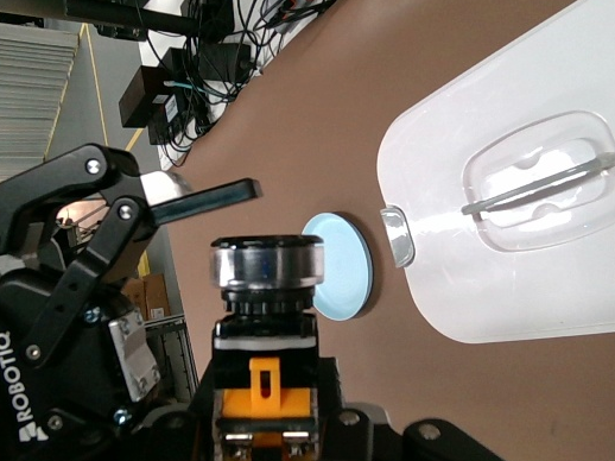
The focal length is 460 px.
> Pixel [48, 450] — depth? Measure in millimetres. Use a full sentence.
In this image, the depth of pixel [48, 450] is roughly 106 millimetres.
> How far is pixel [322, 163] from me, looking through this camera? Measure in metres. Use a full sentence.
The distance between the lens and pixel [322, 163] is 0.805 metres.
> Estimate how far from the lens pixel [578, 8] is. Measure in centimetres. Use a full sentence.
Pixel [578, 8] appears at a camera distance of 33.7 centimetres.
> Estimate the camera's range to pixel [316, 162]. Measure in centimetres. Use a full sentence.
In this image, the depth of pixel [316, 162] is roughly 81.6 centimetres.
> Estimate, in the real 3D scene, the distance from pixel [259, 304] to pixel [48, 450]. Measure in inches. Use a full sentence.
The real-world distance between pixel [259, 304] and pixel [48, 450] is approximately 2.4 inches.
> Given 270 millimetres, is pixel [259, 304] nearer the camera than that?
Yes.
